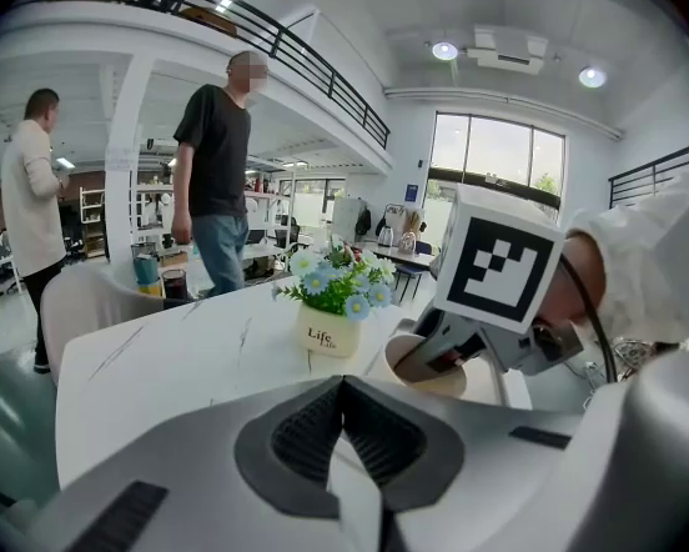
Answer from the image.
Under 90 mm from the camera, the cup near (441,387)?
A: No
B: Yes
A
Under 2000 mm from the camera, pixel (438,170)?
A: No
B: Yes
A
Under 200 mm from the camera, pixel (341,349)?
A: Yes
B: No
B
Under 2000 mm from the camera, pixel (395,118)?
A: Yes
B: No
B
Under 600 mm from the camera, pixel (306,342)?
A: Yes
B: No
A
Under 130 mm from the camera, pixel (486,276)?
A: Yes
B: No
A
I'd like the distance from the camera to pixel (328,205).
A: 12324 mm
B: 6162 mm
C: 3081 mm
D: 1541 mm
B
